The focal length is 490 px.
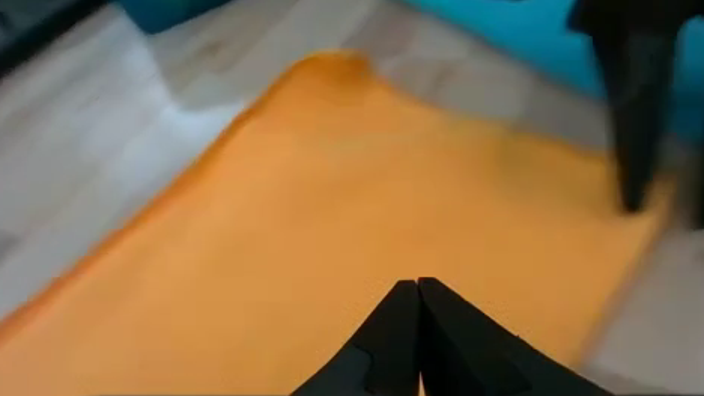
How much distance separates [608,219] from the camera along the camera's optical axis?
0.552ft

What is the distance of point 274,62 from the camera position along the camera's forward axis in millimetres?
317

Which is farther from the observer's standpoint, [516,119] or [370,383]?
[516,119]

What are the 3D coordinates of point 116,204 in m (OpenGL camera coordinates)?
(-0.124, -0.003, -0.260)

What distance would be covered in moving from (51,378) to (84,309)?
0.103 feet

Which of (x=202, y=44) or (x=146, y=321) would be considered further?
(x=202, y=44)

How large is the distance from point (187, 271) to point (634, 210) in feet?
0.580

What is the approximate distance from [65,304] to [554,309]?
0.204 metres

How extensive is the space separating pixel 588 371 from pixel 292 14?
310 mm

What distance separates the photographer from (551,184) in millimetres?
186

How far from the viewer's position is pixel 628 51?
0.163 metres

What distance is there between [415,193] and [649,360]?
0.337 feet

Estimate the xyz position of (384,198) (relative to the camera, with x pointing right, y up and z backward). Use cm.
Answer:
(1.4, 0.0, -20.7)

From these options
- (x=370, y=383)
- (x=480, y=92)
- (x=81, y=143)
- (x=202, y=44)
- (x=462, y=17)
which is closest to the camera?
(x=370, y=383)

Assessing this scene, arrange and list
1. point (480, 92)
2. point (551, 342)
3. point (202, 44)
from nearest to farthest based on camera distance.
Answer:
1. point (551, 342)
2. point (480, 92)
3. point (202, 44)

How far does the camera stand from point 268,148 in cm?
25.5

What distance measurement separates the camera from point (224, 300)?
0.636 feet

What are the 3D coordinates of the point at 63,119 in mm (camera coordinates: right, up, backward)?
(-202, 55, -349)

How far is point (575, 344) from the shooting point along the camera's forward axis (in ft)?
0.466

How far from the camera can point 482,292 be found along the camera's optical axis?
0.163 meters

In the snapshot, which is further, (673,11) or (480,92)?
(480,92)

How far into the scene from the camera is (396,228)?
0.637ft
